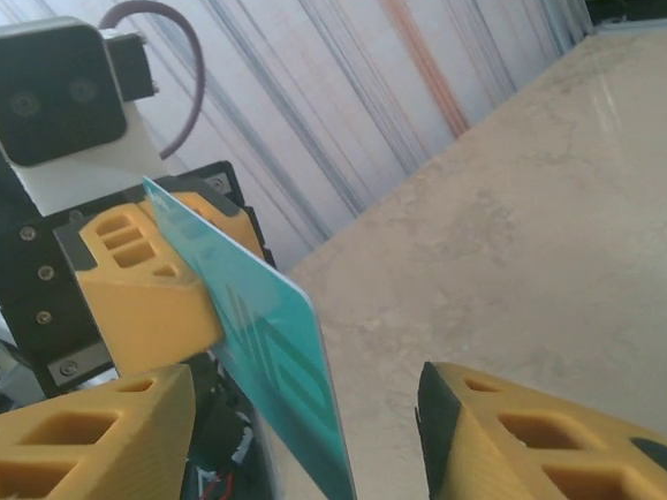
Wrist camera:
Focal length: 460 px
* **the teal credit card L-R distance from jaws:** left by 0.3 inches
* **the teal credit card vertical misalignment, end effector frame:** up by 0.5 inches
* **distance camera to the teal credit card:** 3.3 inches
